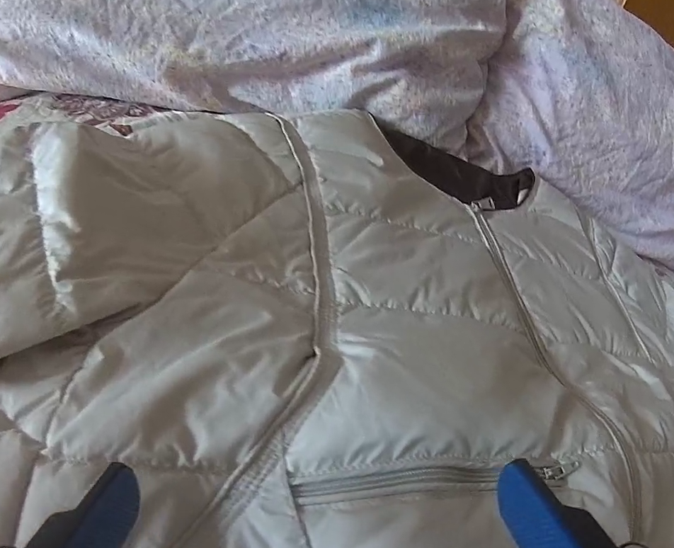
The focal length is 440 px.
**Question:** What's the straight distance from point (50,380) over to point (426,322) in inches?
**Answer:** 7.4 inches.

**Question:** Give me the depth of point (50,380). Answer in inches.
**Answer:** 6.0 inches.

**Question:** Find the real distance, not the image one, between point (10,479) and point (461,523). Answer in inches.
**Answer:** 6.7 inches.

**Question:** depth from camera for point (10,479)
Answer in inches.
**Answer:** 4.5 inches.

**Question:** please estimate depth for point (461,523)
Answer in inches.
**Answer:** 5.2 inches.

**Question:** Estimate how far from the lens point (413,22) is. Answer in inches.
**Answer:** 15.7 inches.

